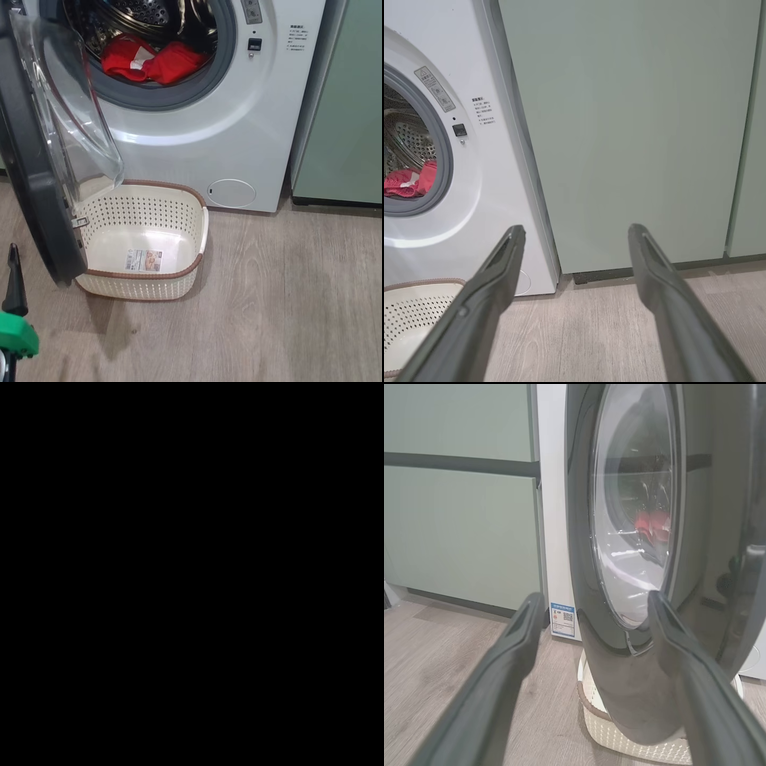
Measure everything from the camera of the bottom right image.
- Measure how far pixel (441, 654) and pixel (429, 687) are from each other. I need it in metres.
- 0.117 metres.
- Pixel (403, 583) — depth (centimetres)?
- 95.1 centimetres.
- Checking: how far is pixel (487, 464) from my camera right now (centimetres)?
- 64.2 centimetres.
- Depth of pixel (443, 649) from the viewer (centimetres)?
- 83.2 centimetres.
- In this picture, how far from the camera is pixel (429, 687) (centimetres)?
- 70.7 centimetres.
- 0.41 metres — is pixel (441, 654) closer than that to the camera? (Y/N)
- N.
